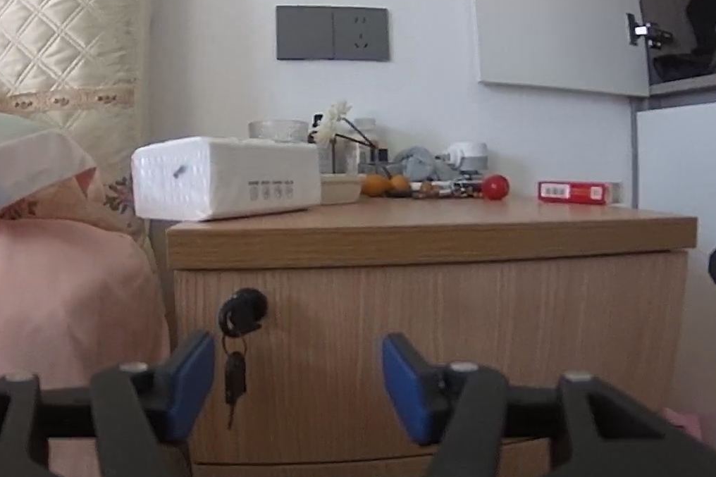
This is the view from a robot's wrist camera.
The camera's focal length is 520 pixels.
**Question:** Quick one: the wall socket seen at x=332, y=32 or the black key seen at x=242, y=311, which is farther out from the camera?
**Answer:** the wall socket

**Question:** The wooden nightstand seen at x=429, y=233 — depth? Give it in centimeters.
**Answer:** 32.2 cm

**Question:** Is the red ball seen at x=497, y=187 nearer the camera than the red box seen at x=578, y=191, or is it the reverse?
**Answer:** the red box

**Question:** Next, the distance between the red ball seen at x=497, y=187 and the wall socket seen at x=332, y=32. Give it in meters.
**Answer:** 0.361 m

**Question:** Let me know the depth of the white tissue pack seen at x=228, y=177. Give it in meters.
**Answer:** 0.362 m

